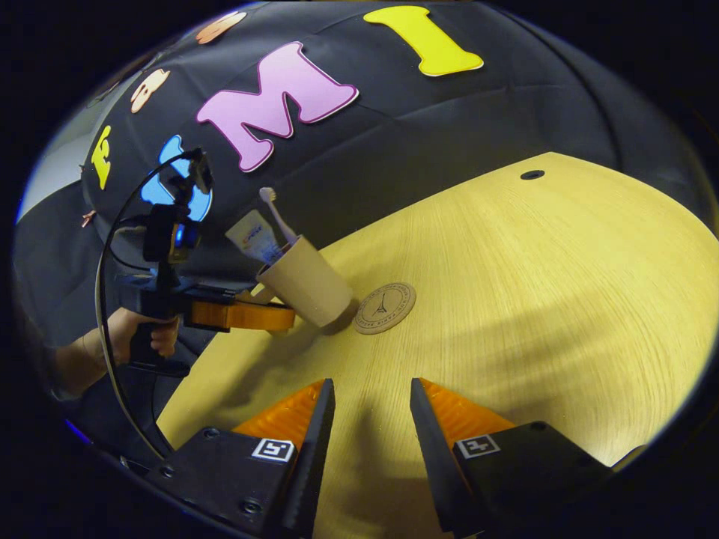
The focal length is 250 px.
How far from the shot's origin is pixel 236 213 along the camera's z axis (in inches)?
24.55

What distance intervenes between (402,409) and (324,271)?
0.591 feet

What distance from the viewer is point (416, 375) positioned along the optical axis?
0.167m

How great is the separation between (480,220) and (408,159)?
275 mm

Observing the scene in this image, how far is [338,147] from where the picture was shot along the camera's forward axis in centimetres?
48.4

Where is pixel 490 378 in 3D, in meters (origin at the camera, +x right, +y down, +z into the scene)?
(0.087, 0.081, 0.127)

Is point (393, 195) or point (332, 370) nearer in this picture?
point (332, 370)

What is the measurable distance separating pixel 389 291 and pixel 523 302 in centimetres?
16.8

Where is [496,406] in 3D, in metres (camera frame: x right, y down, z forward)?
(0.084, 0.093, 0.106)

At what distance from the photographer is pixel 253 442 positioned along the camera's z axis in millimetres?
63

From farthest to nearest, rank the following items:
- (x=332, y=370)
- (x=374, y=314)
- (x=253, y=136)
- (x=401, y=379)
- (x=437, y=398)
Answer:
(x=253, y=136) → (x=374, y=314) → (x=332, y=370) → (x=401, y=379) → (x=437, y=398)

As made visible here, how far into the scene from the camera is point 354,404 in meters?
0.173

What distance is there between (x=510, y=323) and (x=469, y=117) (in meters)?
0.503

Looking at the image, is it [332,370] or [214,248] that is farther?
[214,248]

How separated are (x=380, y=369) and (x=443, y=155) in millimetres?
509

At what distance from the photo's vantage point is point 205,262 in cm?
76.5

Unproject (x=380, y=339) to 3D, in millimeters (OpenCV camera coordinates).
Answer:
(21, 80, 232)

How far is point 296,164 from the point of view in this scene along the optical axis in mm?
518

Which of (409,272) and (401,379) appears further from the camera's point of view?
(409,272)

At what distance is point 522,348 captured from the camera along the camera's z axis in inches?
5.08

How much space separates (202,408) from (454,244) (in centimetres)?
53.5

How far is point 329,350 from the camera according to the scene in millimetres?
265

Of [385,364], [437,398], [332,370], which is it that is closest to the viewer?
[437,398]
